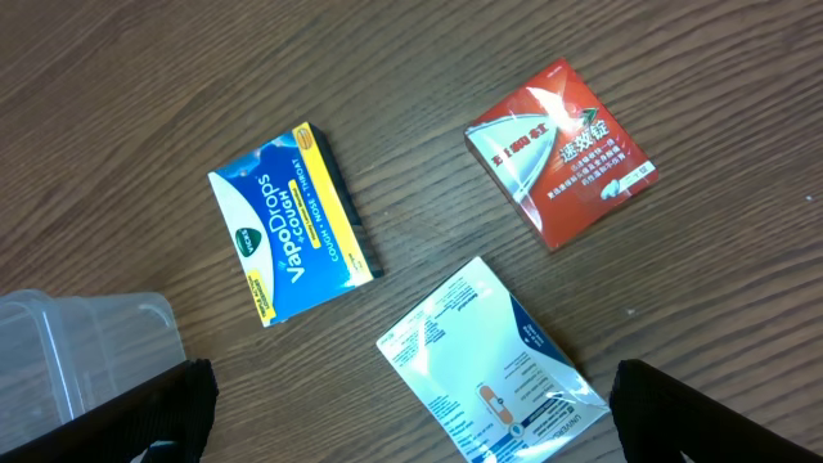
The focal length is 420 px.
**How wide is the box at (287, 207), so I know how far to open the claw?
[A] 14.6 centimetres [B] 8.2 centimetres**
[B] 8.2 centimetres

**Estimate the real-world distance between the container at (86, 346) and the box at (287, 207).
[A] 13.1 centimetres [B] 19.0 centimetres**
[A] 13.1 centimetres

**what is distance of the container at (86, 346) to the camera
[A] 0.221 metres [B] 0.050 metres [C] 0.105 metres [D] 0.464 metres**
[A] 0.221 metres

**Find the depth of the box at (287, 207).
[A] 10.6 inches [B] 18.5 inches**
[A] 10.6 inches

